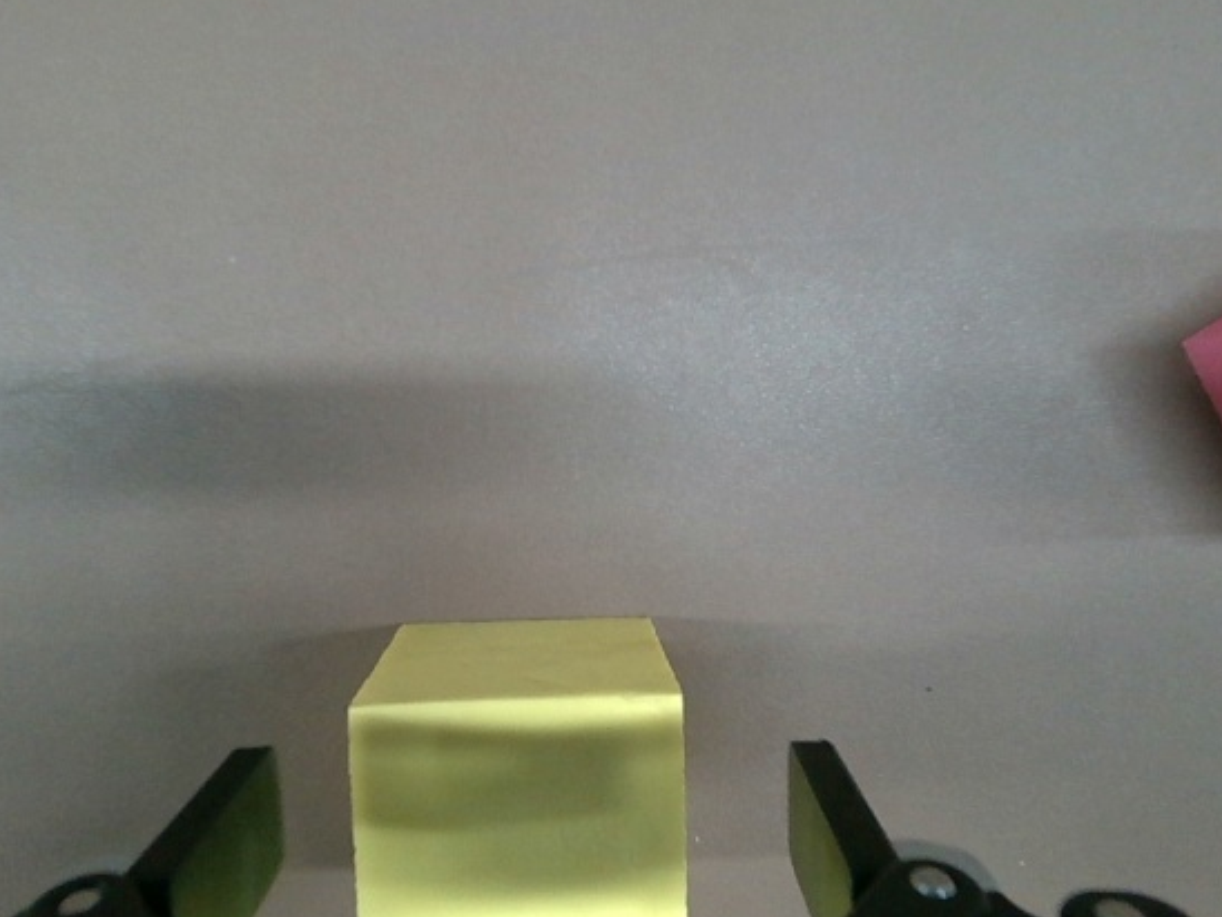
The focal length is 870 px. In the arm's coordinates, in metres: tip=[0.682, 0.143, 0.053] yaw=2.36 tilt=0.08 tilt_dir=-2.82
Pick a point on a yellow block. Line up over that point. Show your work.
Yellow block: pixel (518, 788)
Going straight down, the gripper lands at: (537, 755)
Gap right in the picture: about -0.003 m
Gap up in the picture: about 0.000 m
Picture right, in the arm's axes = (cos(yaw), sin(yaw)) = (cos(2.36), sin(2.36)) = (-0.710, 0.704)
Picture up, in the arm's axes = (-sin(yaw), cos(yaw)) = (-0.704, -0.710)
Move = gap right * picture right + gap up * picture up = -0.003 * (-0.710, 0.704) + 0.000 * (-0.704, -0.710) = (0.002, -0.002) m
Goal = tip + move = (0.682, 0.143) + (0.002, -0.002) = (0.684, 0.141) m
Distance to move = sqrt(0.002^2 + (-0.002)^2) = 0.003 m
Lined up before moving (within 0.02 m)? 0.003 < 0.02, so yes
